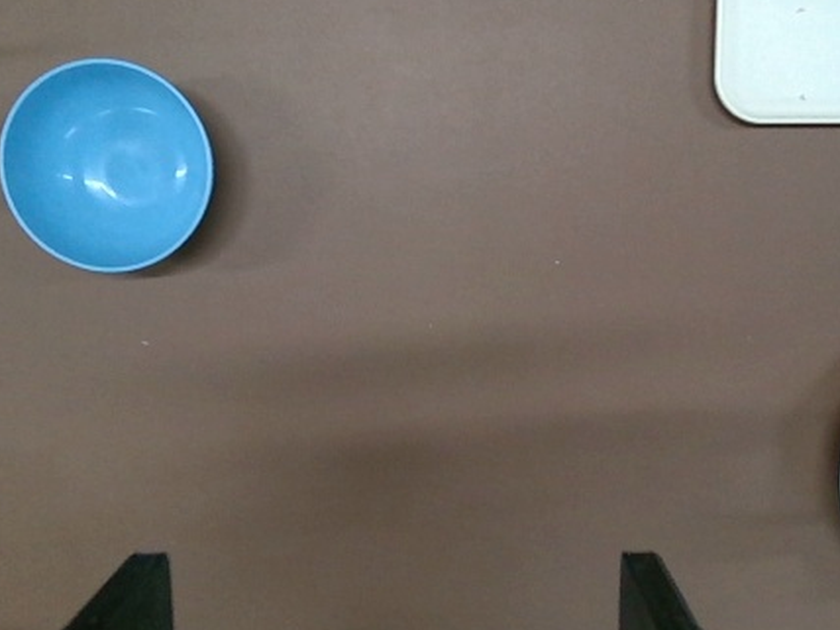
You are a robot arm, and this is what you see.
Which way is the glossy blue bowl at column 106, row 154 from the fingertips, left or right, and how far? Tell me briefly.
Roughly 0.221 meters left.
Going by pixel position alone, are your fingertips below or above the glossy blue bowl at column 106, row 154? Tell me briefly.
The fingertips appear below the glossy blue bowl at column 106, row 154 in the frame.
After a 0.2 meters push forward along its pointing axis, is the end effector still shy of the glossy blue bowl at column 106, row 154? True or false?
true
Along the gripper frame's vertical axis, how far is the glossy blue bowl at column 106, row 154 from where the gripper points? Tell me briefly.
0.118 meters up in the tool frame.
